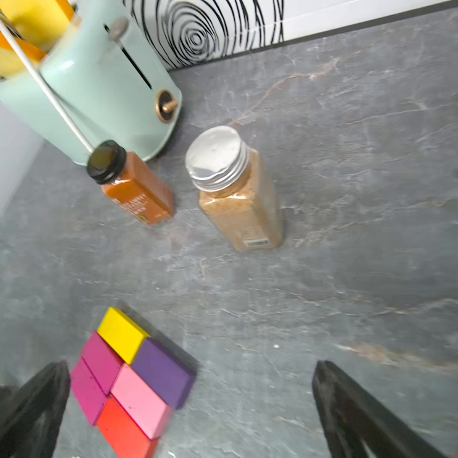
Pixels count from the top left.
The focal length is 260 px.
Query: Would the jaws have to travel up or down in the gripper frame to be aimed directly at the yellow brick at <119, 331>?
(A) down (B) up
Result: A
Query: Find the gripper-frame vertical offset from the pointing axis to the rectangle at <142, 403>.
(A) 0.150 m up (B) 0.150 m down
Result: B
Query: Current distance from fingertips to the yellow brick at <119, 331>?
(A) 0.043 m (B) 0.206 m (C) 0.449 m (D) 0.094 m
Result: B
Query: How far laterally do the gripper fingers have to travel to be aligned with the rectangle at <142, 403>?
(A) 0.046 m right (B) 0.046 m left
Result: B
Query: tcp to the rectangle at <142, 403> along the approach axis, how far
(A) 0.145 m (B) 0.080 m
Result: B
